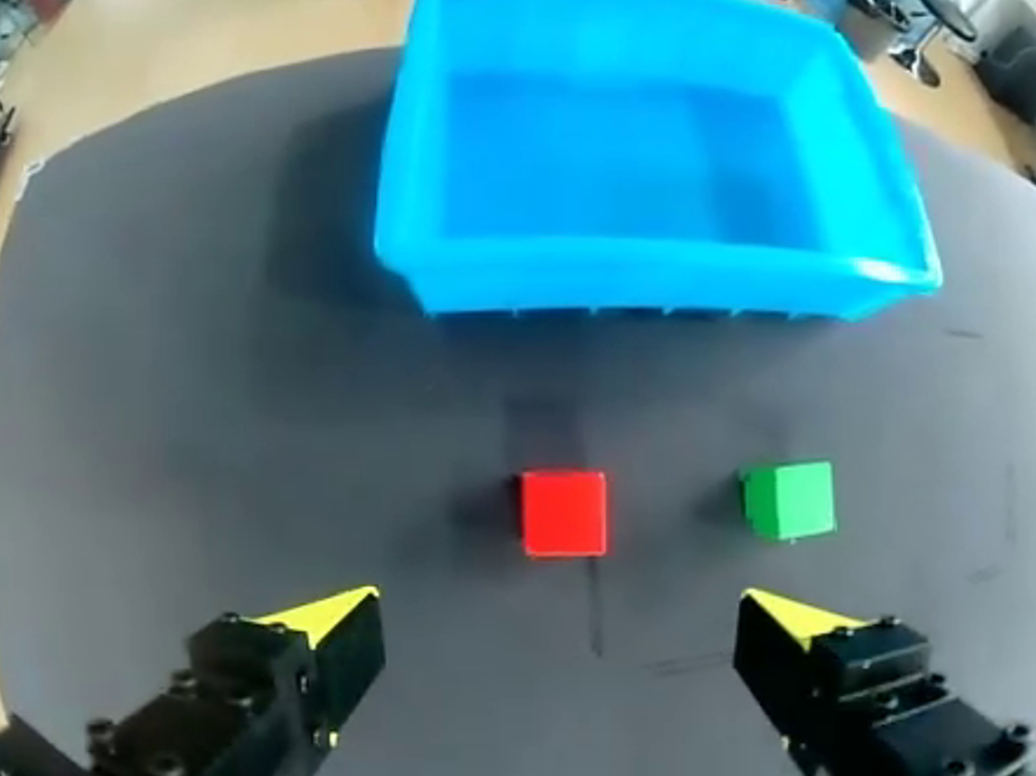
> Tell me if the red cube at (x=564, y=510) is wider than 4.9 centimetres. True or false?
False.
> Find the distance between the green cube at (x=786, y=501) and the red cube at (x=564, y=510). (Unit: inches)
roughly 3.6 inches
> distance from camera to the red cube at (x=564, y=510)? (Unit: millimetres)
Somewhere near 175 millimetres.
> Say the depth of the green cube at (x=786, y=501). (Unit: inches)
I'd say 7.2 inches.
